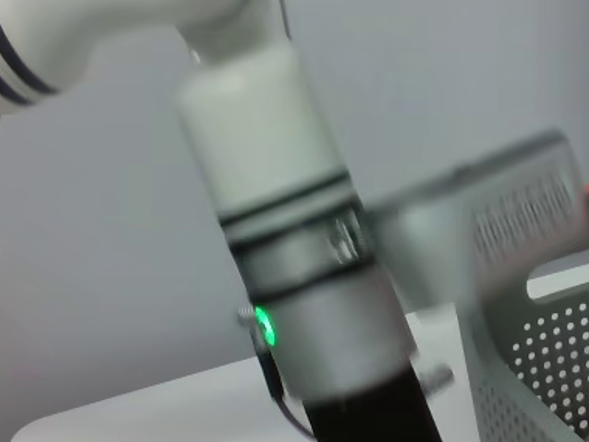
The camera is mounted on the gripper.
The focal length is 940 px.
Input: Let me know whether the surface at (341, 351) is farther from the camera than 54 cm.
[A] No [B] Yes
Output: [A]
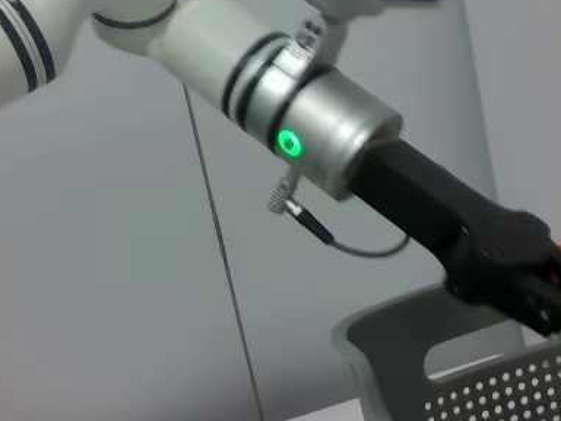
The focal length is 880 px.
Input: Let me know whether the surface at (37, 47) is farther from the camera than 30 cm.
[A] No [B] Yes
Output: [B]
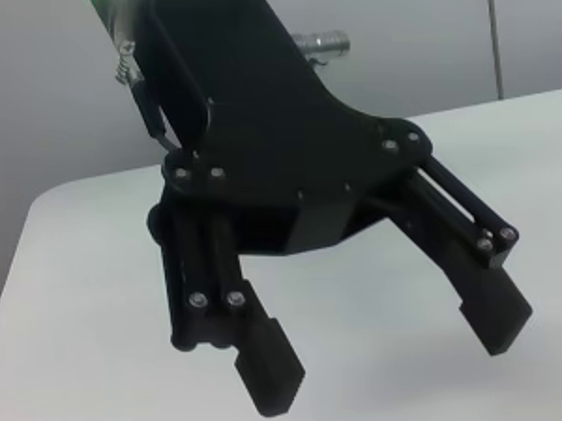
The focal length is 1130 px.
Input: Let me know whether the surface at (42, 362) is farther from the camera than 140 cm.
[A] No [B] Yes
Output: [A]
